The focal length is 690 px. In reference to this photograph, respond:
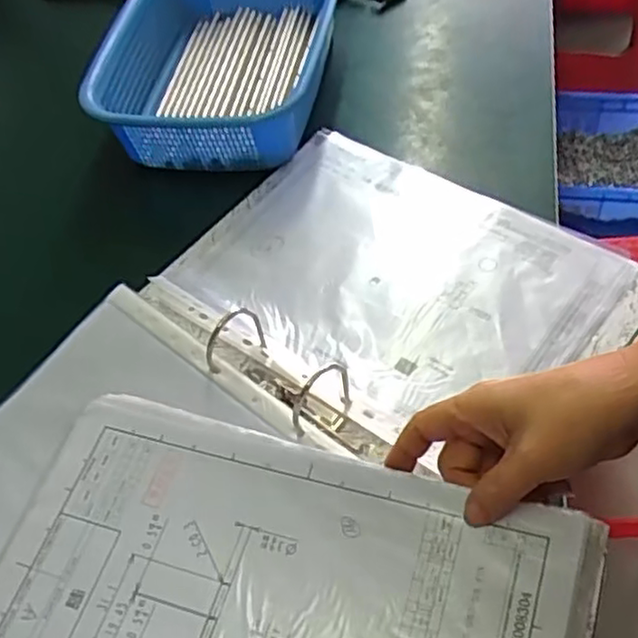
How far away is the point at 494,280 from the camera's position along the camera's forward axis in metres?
0.535

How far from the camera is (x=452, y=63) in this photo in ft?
2.372

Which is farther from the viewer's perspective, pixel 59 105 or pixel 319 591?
pixel 59 105

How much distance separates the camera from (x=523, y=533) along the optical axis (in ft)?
1.097

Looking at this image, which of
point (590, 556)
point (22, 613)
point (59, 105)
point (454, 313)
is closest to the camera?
point (590, 556)

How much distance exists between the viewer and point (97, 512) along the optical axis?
393mm

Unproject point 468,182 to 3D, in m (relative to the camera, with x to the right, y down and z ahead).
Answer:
(0.129, -0.116, 0.605)

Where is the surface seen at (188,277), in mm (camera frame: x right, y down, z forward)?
(-105, -32, 570)

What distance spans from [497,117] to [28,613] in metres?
0.557

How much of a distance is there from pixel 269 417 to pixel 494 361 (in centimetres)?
16.9

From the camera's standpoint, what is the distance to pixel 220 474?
395 millimetres

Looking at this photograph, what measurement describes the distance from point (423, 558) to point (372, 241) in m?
0.296

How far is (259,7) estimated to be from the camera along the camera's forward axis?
2.561 feet

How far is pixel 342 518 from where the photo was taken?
0.366m

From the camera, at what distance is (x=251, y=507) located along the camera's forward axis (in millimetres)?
381

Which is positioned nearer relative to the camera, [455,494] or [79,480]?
[455,494]

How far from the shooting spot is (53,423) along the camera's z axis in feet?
1.575

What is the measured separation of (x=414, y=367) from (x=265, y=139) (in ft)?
0.826

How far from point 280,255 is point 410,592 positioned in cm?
31.8

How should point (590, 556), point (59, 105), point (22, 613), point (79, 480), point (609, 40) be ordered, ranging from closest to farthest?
point (590, 556), point (22, 613), point (79, 480), point (59, 105), point (609, 40)

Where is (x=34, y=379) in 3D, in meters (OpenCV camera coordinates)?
(-0.203, 0.045, 0.502)

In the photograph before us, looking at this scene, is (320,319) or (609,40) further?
(609,40)

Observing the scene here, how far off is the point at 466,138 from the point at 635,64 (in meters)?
1.193
